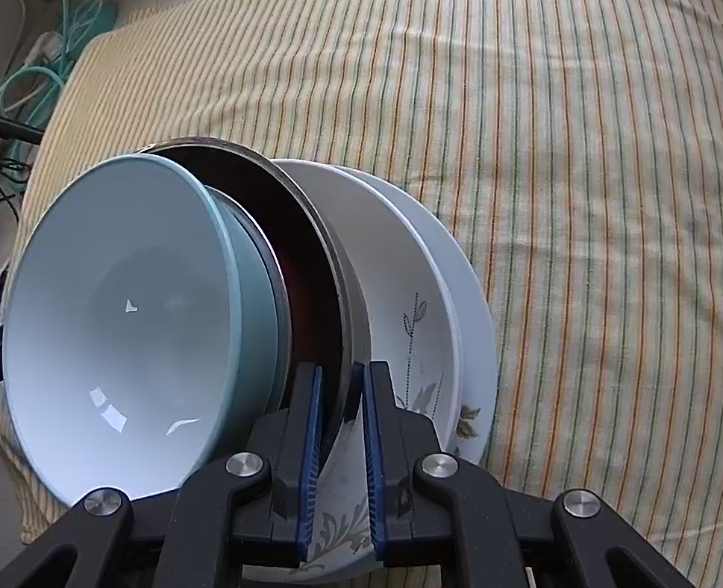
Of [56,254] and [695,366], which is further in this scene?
[695,366]

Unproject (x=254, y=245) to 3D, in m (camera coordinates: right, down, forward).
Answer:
(-0.029, -0.013, 0.123)

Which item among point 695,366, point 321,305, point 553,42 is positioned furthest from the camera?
point 553,42

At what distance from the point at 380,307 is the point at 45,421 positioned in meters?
0.138

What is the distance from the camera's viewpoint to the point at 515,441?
0.608 feet

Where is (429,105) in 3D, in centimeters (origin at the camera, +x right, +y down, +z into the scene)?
(3.7, -10.0, 23.1)

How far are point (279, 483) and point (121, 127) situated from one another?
1.135 feet

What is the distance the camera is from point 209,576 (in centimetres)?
5.3

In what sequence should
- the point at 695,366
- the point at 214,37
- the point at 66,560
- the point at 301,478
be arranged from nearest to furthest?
1. the point at 66,560
2. the point at 301,478
3. the point at 695,366
4. the point at 214,37

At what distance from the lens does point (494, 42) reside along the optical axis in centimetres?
22.7

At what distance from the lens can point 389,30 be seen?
0.252 metres

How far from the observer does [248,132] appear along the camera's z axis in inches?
10.63

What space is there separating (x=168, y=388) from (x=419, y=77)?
0.668 feet

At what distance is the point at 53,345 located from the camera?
143 mm

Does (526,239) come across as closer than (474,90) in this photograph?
Yes

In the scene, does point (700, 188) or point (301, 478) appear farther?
point (700, 188)

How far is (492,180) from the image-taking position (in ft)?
0.699

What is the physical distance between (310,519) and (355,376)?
0.053 m

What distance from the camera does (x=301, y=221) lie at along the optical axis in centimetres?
13.3

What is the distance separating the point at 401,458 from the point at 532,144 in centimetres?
18.0

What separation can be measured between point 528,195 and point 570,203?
2.1 centimetres

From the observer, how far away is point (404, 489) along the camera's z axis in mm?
78

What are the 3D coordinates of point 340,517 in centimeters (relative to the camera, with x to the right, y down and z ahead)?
(-0.7, 8.9, 16.9)
